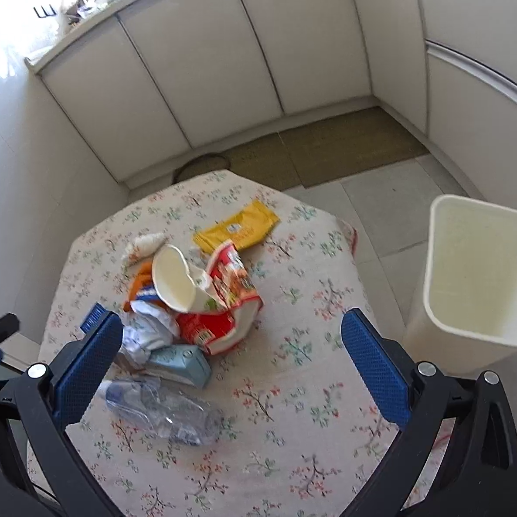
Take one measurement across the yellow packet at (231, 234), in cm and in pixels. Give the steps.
Actual size ≈ 13.0 cm
Edge pixels: (203, 251), (272, 211)
Apparent size = sqrt((272 - 203)^2 + (251 - 211)^2) = 80 px
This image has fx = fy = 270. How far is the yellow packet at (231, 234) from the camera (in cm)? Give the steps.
Depth = focal length * actual size / apparent size = 270 * 13.0 / 80 = 43.9 cm
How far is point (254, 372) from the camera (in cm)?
29.0
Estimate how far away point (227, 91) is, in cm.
89.7
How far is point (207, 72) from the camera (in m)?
0.832
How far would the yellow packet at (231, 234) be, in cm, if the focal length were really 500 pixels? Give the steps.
Depth = focal length * actual size / apparent size = 500 * 13.0 / 80 = 81.2 cm
